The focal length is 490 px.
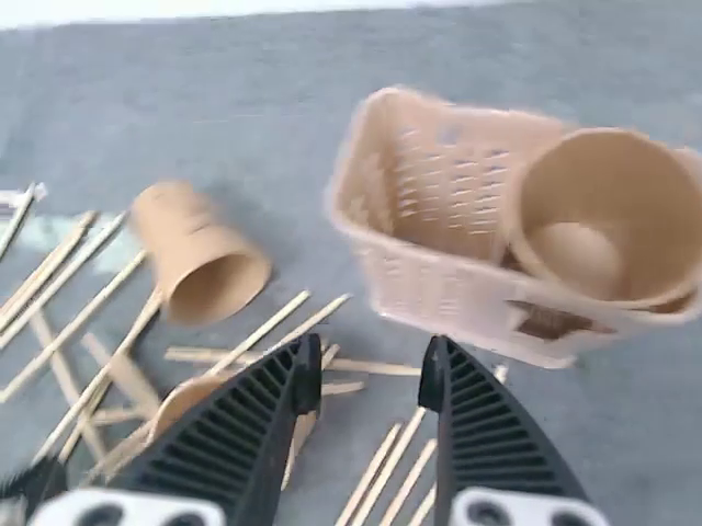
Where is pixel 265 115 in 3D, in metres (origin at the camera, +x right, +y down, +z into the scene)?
(-0.080, -0.123, 0.412)

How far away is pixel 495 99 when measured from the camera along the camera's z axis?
0.39 metres

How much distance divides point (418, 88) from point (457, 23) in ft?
0.24

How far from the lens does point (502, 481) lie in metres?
0.08

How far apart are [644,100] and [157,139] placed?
1.278ft

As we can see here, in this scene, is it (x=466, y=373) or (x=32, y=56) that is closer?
(x=466, y=373)

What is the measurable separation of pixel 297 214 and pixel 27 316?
0.713 feet

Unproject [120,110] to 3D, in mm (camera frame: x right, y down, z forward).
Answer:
(-209, -133, 430)

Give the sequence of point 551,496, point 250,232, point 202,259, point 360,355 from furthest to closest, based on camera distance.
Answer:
point 250,232 → point 360,355 → point 202,259 → point 551,496

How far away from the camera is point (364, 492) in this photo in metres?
0.32

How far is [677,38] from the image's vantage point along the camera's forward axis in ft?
1.29

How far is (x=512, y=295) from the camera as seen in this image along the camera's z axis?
0.692 feet

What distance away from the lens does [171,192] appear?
13.51 inches

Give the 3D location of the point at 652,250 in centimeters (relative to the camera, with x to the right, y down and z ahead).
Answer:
(12.8, -0.6, 21.9)

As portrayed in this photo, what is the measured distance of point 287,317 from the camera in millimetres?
356

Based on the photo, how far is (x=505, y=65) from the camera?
0.40 metres

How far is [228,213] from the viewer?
38.7 centimetres

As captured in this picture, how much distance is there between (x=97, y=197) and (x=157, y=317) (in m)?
0.12

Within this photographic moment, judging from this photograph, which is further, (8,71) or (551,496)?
(8,71)

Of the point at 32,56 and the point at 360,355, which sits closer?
the point at 360,355

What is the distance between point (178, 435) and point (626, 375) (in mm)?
311

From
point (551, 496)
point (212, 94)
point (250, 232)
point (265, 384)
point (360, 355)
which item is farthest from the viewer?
point (212, 94)

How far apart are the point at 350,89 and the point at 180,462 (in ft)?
1.23
